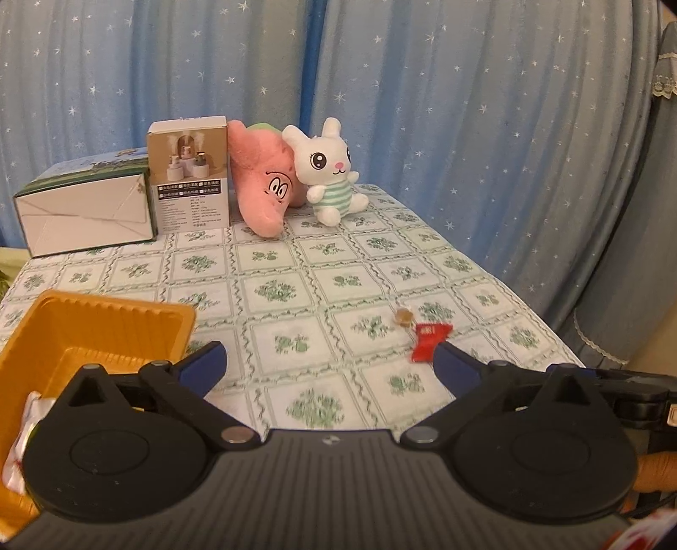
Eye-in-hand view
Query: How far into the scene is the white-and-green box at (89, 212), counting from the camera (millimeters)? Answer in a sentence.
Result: The white-and-green box at (89, 212) sits 404 mm from the camera.
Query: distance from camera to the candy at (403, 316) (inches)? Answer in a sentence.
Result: The candy at (403, 316) has a depth from the camera of 15.3 in.
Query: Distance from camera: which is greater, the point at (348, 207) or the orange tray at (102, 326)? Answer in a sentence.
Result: Given the point at (348, 207) and the orange tray at (102, 326), the farther one from the lens is the point at (348, 207).
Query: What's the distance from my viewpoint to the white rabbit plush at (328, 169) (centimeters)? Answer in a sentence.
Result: The distance between the lens and the white rabbit plush at (328, 169) is 52.5 cm.
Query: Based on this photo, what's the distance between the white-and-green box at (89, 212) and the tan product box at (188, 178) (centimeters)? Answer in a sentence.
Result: The direct distance between the white-and-green box at (89, 212) and the tan product box at (188, 178) works out to 18.5 cm.
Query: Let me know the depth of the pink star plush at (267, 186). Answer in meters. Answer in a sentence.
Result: The pink star plush at (267, 186) has a depth from the camera of 0.528 m.
